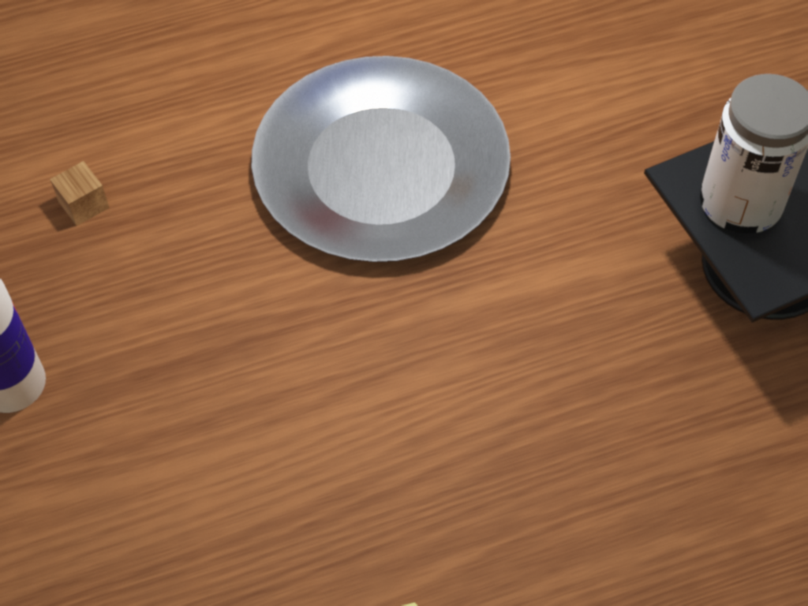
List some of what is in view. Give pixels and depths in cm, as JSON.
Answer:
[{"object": "jar", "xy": [756, 154], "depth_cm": 107.8}, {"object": "cube", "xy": [80, 193], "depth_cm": 128.2}]

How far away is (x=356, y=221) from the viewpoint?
130.1 cm

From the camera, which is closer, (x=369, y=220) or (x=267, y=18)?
(x=369, y=220)

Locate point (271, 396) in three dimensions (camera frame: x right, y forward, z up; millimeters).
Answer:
(-116, 1208, -82)

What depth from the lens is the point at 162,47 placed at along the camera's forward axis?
1.424 metres

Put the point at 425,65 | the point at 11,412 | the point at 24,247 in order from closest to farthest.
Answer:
the point at 11,412 < the point at 24,247 < the point at 425,65

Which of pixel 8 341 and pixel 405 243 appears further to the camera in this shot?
pixel 405 243

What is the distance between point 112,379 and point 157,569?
185 millimetres

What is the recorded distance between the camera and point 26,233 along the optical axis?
4.273ft

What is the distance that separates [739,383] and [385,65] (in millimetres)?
472

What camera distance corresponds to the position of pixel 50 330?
1.246 m

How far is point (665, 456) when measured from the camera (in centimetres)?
117.4

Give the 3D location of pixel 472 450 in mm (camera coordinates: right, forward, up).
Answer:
(58, 1179, -126)

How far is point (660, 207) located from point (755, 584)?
0.377m

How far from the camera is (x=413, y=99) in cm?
137.4

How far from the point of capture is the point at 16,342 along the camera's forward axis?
44.74 inches

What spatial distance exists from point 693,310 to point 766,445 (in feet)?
0.471

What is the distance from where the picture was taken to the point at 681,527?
1.140 meters
